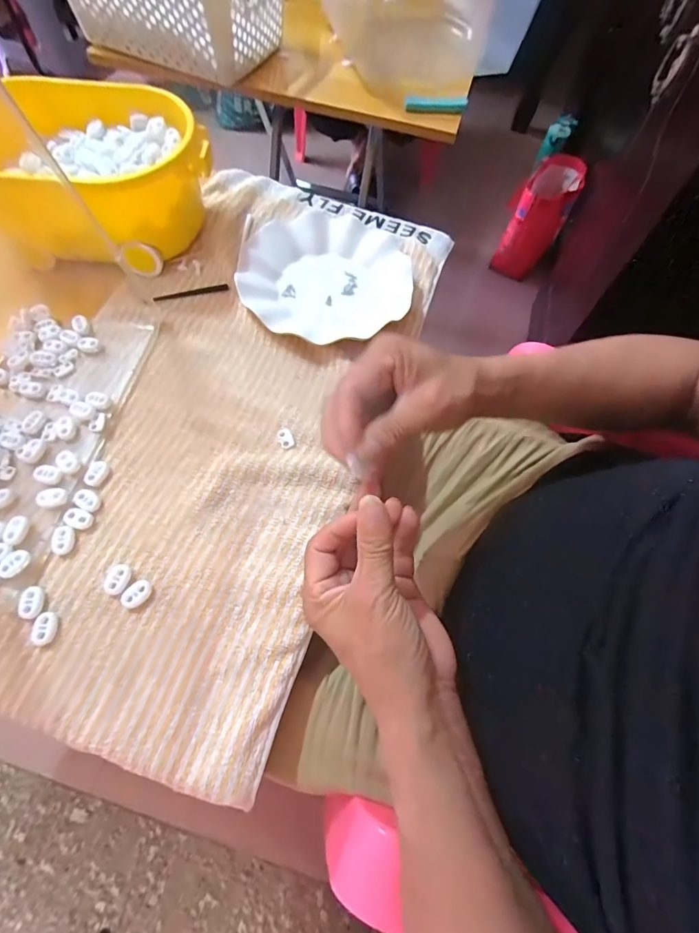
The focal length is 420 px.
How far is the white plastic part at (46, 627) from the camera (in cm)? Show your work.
Endpoints: (44, 611), (44, 647)
Actual size ≈ 2.6 cm
Size in pixels = 647 − 611 = 36 px
Distance from the camera = focal length × actual size / size in pixels = 420 × 2.6 / 36 = 30.3 cm
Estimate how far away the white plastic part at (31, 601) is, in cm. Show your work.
Endpoints: (31, 586), (31, 620)
Actual size ≈ 2.5 cm
Size in pixels = 620 − 586 = 34 px
Distance from the camera = focal length × actual size / size in pixels = 420 × 2.5 / 34 = 30.9 cm
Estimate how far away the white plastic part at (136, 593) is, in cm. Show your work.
Endpoints: (124, 608), (150, 582)
Actual size ≈ 2.8 cm
Size in pixels = √((150 − 124)² + (608 − 582)²) = 37 px
Distance from the camera = focal length × actual size / size in pixels = 420 × 2.8 / 37 = 31.8 cm
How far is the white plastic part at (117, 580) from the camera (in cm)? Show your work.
Endpoints: (117, 563), (117, 597)
Actual size ≈ 2.5 cm
Size in pixels = 597 − 563 = 34 px
Distance from the camera = focal length × actual size / size in pixels = 420 × 2.5 / 34 = 30.9 cm
